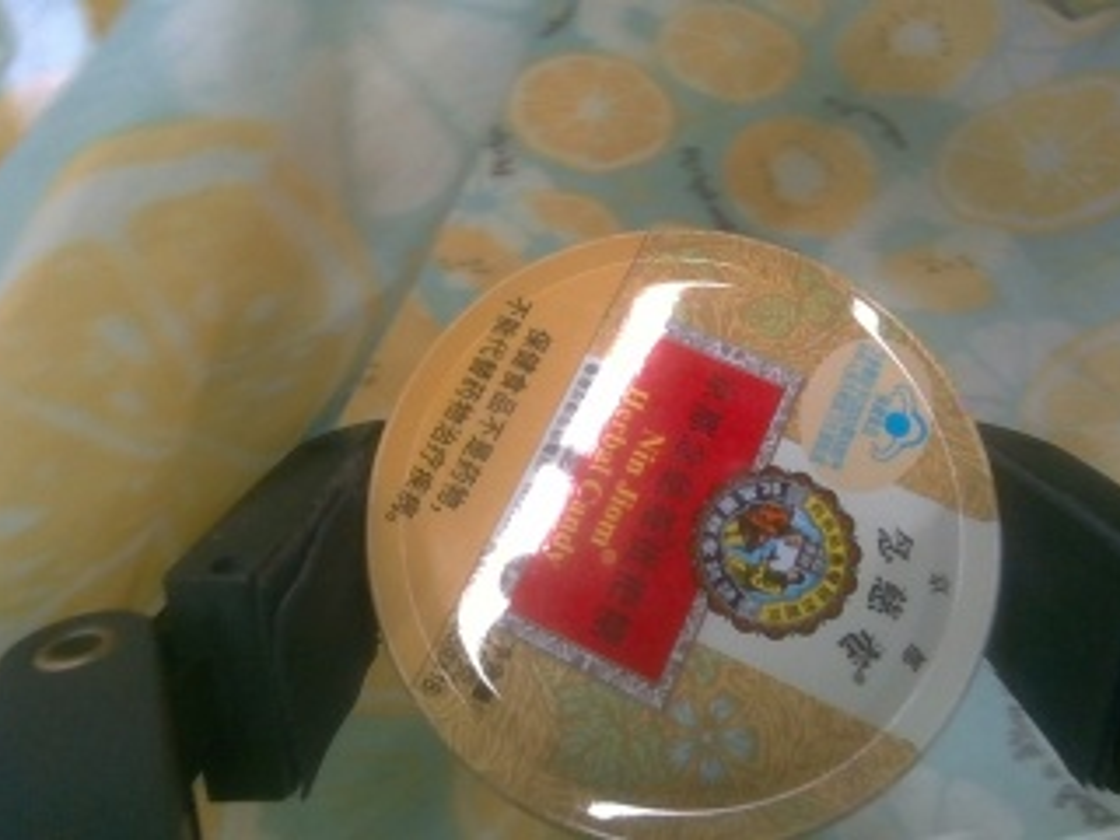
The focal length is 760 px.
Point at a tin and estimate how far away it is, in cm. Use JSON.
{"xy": [684, 533], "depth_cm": 7.3}
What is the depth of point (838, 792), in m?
0.067
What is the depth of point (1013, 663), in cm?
8.3
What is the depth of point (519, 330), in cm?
8.0
